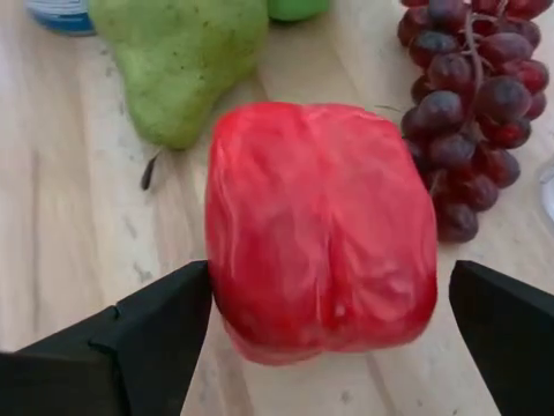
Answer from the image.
Q: Estimate where the matte green pear is relative to the camera in 3D, returning x, y, z in centimetres with axes x right, y up, z backward.
A: (-4.5, 6.2, -15.4)
Q: Provide the 3D position vector of the red pepper in the camera's frame, axes x right, y up, z backward, in centimetres.
A: (0.7, -0.5, -9.5)
